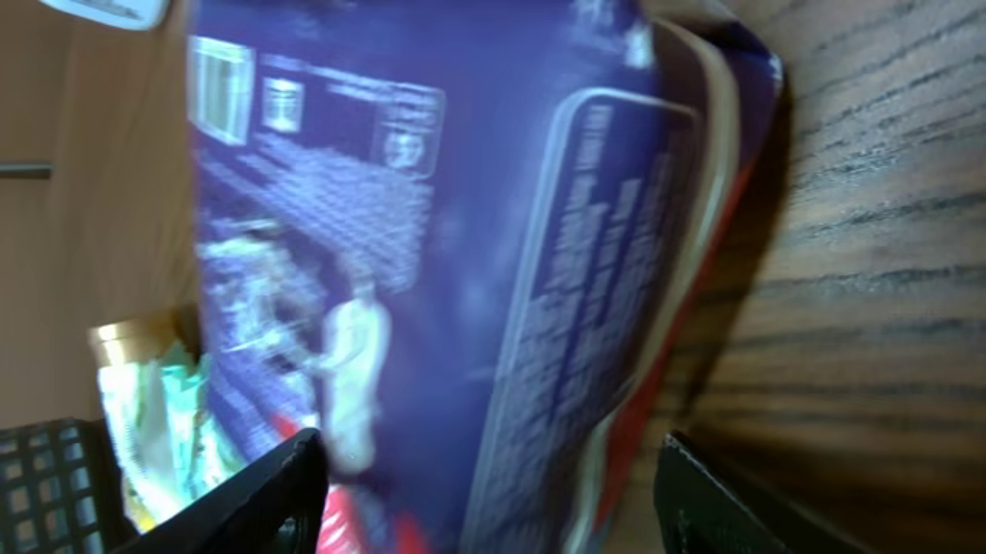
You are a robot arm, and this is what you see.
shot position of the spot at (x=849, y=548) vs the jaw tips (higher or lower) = lower
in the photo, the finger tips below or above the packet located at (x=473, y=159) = below
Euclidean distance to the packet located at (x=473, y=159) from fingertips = 6.0 cm
